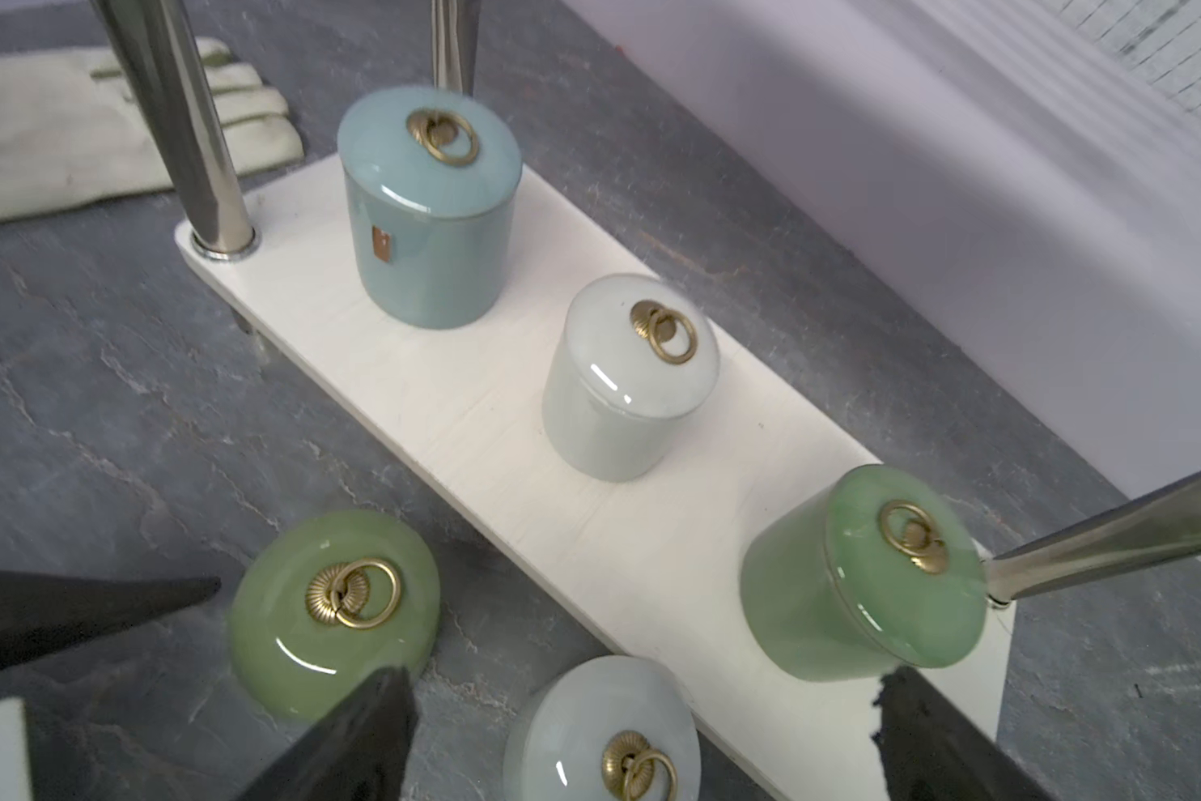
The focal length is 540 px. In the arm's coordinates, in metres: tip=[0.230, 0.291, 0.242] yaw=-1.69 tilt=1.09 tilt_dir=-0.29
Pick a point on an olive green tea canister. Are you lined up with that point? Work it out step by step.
Olive green tea canister: at (863, 577)
Where the gripper would land if it went straight down: (517, 755)
Offset right in the picture ≈ 0.119 m
Offset up in the picture ≈ 0.056 m
Picture right, in the arm's axes = (cos(yaw), sin(yaw)) = (cos(-1.69), sin(-1.69)) = (-0.119, -0.993)
Picture up, in the arm's axes = (-sin(yaw), cos(yaw)) = (0.993, -0.119)
Move = offset right × picture right + offset up × picture up = 0.119 × (-0.119, -0.993) + 0.056 × (0.993, -0.119) = (0.041, -0.125) m
Target = tip + move = (0.230, 0.291) + (0.041, -0.125) = (0.271, 0.166) m
Distance to move = √(0.041² + (-0.125)²) = 0.132 m
Lined up (within 0.02 m)? 0.132 ≥ 0.02, so no
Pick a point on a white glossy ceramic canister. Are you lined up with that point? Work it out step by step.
White glossy ceramic canister: at (637, 358)
Where the gripper would land if it went straight down: (517, 755)
Offset right in the picture ≈ 0.022 m
Offset up in the picture ≈ 0.133 m
Picture right, in the arm's axes = (cos(yaw), sin(yaw)) = (cos(-1.69), sin(-1.69)) = (-0.119, -0.993)
Picture up, in the arm's axes = (-sin(yaw), cos(yaw)) = (0.993, -0.119)
Move = offset right × picture right + offset up × picture up = 0.022 × (-0.119, -0.993) + 0.133 × (0.993, -0.119) = (0.129, -0.038) m
Target = tip + move = (0.230, 0.291) + (0.129, -0.038) = (0.359, 0.253) m
Distance to move = √(0.129² + (-0.038)²) = 0.134 m
Lined up (within 0.02 m)? 0.134 ≥ 0.02, so no
